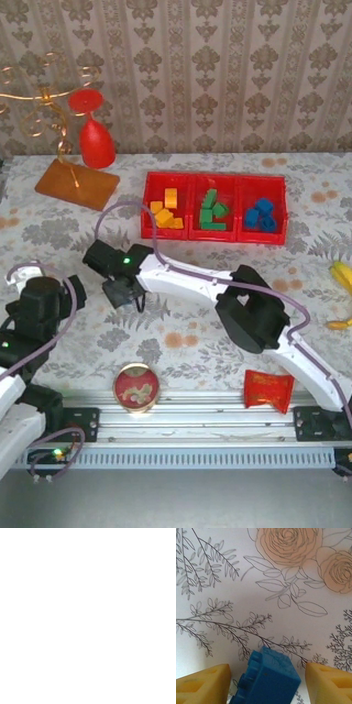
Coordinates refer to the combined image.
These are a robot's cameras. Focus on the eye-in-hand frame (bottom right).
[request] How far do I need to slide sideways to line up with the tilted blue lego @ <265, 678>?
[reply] left 0.2 centimeters
